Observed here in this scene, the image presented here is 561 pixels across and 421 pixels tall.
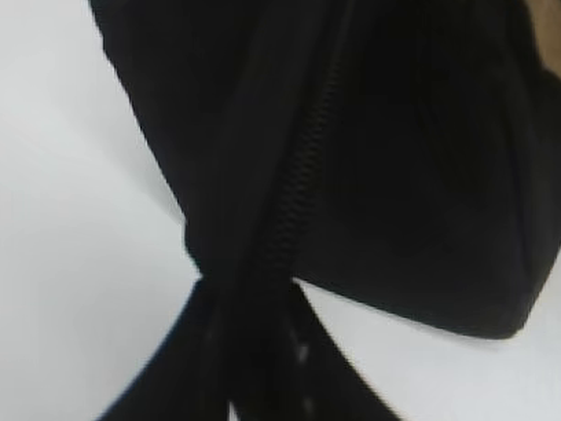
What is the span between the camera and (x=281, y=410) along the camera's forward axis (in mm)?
84

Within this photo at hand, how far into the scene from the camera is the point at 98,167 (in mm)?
320

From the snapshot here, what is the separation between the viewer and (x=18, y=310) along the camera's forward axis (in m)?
0.309

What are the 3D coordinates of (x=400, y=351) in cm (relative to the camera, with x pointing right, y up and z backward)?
(4.7, -5.5, -27.6)

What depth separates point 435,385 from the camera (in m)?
0.270

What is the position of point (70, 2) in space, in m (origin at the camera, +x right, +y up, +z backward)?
(-0.113, 0.112, -0.350)

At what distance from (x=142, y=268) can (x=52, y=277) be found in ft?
0.144

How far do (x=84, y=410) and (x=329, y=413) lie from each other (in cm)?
23.8

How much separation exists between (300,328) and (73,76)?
273mm

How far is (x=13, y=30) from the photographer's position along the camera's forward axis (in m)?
0.351

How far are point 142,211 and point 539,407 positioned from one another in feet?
0.590

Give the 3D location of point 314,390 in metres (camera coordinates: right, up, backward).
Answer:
(0.004, -0.022, -0.085)

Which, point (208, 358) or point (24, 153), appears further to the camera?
point (24, 153)

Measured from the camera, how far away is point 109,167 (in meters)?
0.319

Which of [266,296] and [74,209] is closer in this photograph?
[266,296]

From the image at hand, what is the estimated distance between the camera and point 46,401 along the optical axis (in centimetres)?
29.6

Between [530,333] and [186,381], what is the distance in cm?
21.3

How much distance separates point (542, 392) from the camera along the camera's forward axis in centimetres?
26.3

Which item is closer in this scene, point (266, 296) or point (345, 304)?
point (266, 296)

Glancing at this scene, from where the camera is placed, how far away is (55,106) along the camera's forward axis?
0.333 meters

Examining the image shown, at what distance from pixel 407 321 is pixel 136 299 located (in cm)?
11.6
